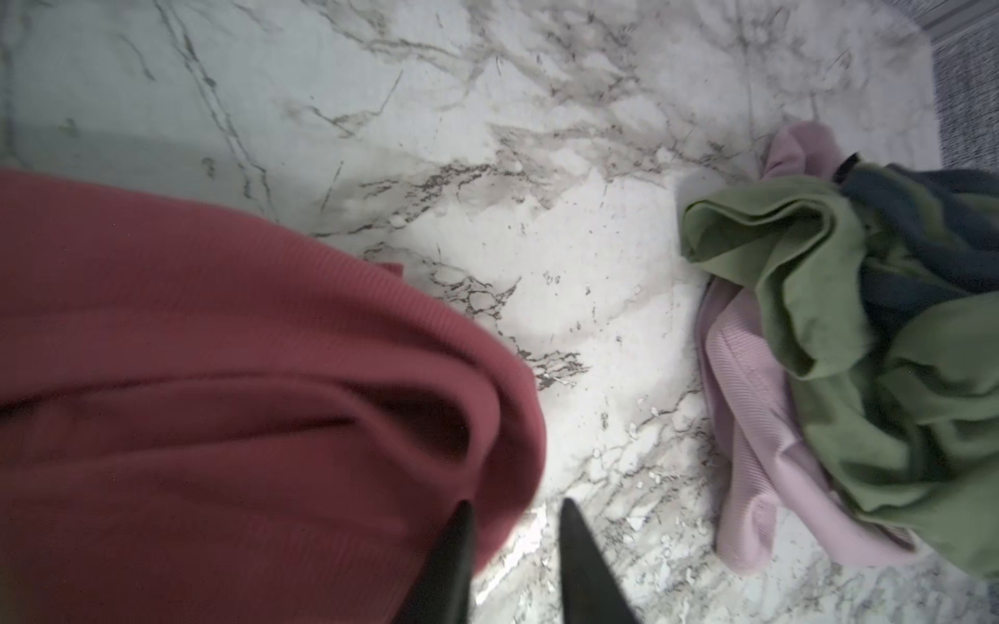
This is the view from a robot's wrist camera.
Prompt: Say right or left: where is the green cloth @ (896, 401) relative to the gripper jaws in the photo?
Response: right

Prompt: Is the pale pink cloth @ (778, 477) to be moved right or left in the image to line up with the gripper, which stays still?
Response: left

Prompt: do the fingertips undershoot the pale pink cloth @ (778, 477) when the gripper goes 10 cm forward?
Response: no

